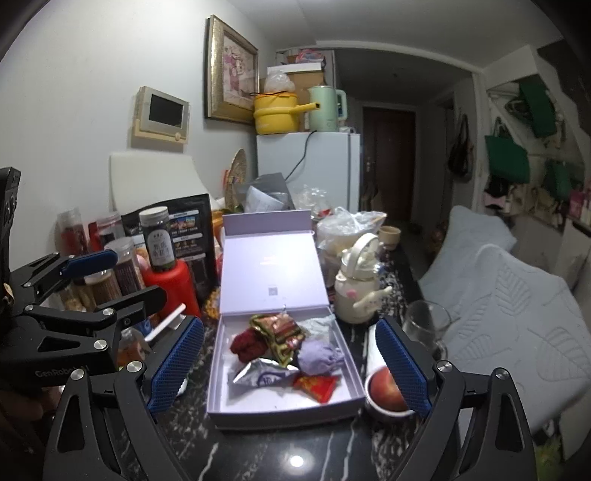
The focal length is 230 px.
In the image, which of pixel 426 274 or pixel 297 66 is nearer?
pixel 426 274

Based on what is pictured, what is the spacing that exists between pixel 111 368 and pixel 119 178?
560 mm

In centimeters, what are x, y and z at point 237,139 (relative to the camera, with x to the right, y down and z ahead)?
(-28.5, -50.5, 105.1)

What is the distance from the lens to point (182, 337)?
89mm

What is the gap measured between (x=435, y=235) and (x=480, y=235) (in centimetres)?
183.0

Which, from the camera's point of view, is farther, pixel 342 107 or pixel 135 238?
pixel 342 107

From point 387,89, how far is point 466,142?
1451 millimetres

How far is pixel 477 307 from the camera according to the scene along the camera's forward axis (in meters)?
0.397

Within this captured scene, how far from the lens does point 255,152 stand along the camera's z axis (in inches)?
50.07

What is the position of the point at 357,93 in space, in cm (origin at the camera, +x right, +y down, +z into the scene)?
(94.3, -224.2, 290.7)

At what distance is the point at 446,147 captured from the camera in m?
2.401

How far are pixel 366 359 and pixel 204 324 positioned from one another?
0.359 meters

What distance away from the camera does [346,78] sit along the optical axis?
7.418 feet

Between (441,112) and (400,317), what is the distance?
3246mm

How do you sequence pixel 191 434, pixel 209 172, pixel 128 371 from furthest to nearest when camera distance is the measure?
1. pixel 209 172
2. pixel 191 434
3. pixel 128 371

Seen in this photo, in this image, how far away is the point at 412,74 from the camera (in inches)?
66.30

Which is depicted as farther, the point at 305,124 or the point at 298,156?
the point at 305,124

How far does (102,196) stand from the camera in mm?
403

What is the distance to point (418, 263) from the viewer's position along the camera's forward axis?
234.0 cm

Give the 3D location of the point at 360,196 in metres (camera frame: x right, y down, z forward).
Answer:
(0.320, -0.222, 1.101)

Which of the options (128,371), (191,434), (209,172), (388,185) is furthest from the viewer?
(388,185)

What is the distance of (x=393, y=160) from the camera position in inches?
135.87

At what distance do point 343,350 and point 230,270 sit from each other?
295 millimetres
